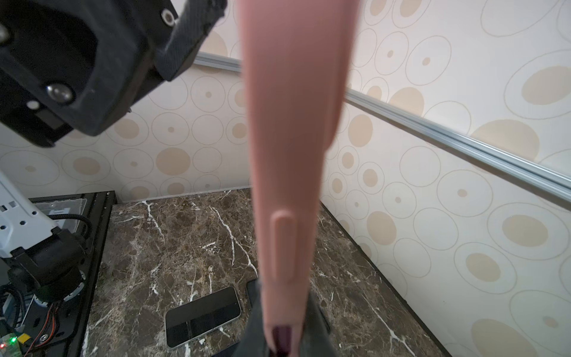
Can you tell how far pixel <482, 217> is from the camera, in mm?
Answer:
441
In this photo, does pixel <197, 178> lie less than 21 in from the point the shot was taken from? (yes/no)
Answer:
No
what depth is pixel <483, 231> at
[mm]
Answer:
442
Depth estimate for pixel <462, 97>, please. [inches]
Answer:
17.9
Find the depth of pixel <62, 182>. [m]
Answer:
0.577
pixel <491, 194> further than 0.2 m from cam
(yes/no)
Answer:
Yes
